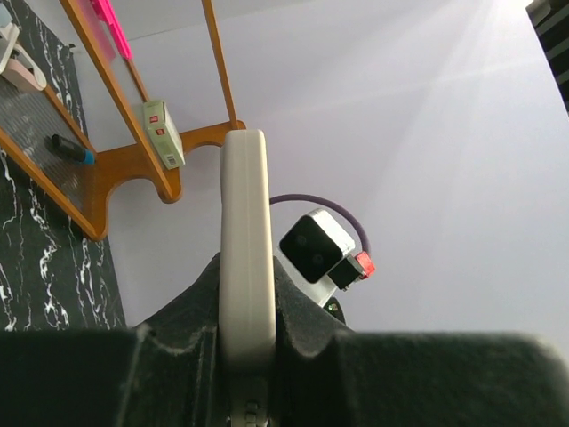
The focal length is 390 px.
(1) Taking depth into account, what's the distance between point <428, 58> and point <345, 87> in mm?
Solution: 189
(2) Estimate the camera's range to point <460, 178>. Answer in mm.
Solution: 812
(3) camera to point <97, 145> distance pls
Answer in mm.
Solution: 740
(4) Estimate depth: point <501, 181>. Answer in mm.
Solution: 816
(5) What's the range from the camera to point <449, 70> in mm?
Solution: 835
